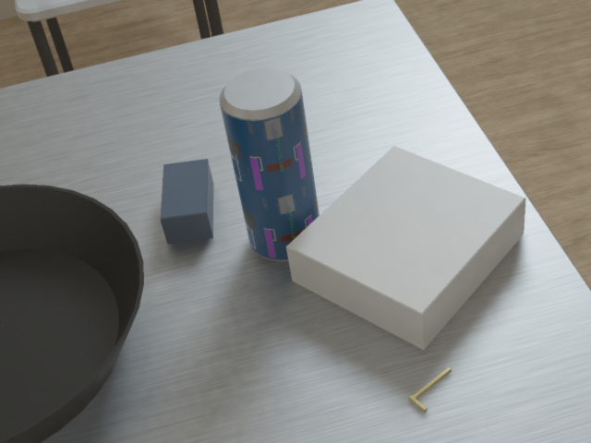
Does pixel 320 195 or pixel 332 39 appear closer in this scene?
pixel 320 195

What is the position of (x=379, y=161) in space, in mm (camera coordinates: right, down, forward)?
(61, -43, 689)

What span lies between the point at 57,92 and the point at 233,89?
320 millimetres

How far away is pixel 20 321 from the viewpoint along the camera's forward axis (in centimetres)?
66.0

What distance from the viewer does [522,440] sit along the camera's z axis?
0.549 meters

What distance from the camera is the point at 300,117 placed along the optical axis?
60.5 cm

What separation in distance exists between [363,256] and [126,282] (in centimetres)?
16.2

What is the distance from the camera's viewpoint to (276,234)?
2.148ft

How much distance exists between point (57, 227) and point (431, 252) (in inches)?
10.94

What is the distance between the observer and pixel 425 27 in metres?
2.600

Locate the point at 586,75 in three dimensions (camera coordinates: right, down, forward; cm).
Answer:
(72.1, -36.2, 235.7)

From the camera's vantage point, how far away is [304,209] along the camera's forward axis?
648mm

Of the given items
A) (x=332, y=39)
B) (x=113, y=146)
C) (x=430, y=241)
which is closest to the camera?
(x=430, y=241)

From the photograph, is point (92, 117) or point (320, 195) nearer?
point (320, 195)

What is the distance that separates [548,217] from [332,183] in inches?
54.25

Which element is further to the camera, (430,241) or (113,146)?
(113,146)

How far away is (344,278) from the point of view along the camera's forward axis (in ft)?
2.014

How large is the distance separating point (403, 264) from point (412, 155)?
10.9 centimetres

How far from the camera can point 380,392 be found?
585 millimetres

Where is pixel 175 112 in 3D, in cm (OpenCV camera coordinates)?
(-10.4, -9.5, 82.6)

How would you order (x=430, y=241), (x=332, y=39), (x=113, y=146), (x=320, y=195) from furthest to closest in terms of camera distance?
(x=332, y=39), (x=113, y=146), (x=320, y=195), (x=430, y=241)

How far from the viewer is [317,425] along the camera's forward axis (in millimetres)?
573

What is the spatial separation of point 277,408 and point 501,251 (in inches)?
7.43
